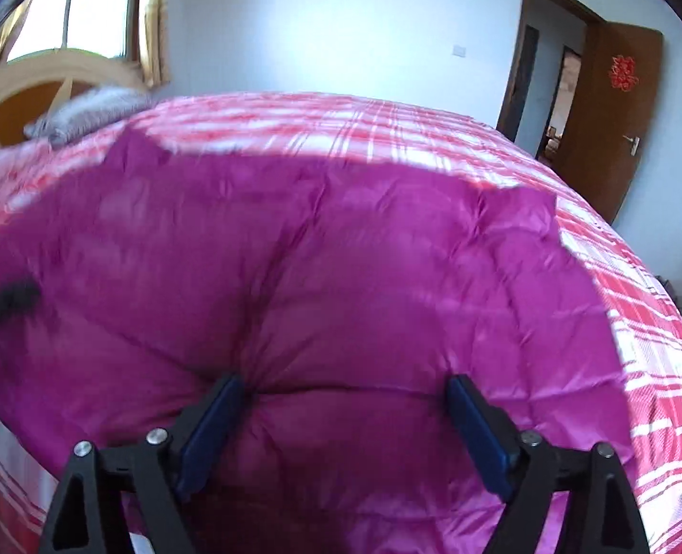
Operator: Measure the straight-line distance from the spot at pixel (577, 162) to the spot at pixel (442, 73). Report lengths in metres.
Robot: Around 1.38m.
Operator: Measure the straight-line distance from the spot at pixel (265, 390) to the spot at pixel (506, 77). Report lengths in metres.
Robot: Around 2.46m.
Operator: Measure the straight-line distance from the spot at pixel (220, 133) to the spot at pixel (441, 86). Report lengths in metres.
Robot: Around 1.87m.
